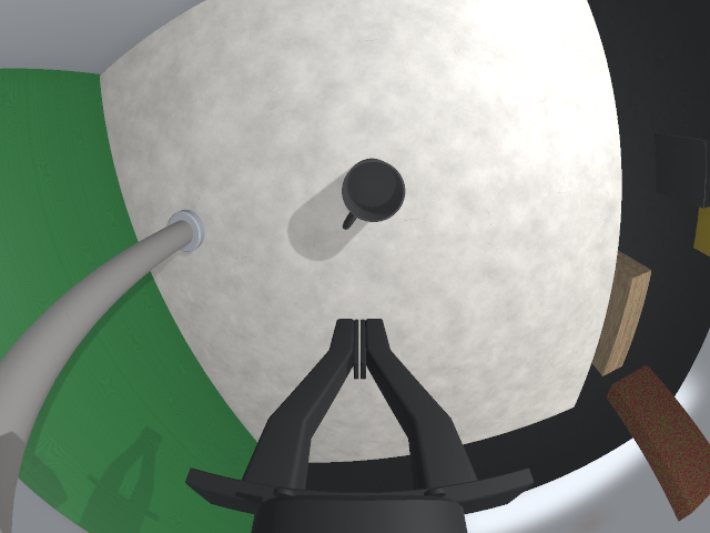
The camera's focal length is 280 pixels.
Query: how much further back is pixel (x=125, y=171) compared to pixel (x=555, y=118)
Result: ~2.8 inches
Query: Looking at this photo, what's the depth of the mug at pixel (x=372, y=191)?
Result: ~19.1 inches
Query: Please verify whether the lens is less than 50 inches from pixel (x=249, y=300).
Result: yes
Query: If you measured straight from the mug at pixel (x=372, y=191) to pixel (x=300, y=229) with a ruler, what would you get?
Result: ~6.0 inches
Query: what's the real distance pixel (x=386, y=524) to pixel (x=555, y=118)
Result: ~25.2 inches
Query: When you look at this picture and think about how far things are from the camera, which would you say is nearer, pixel (x=659, y=293) or pixel (x=300, y=229)?
Result: pixel (x=300, y=229)
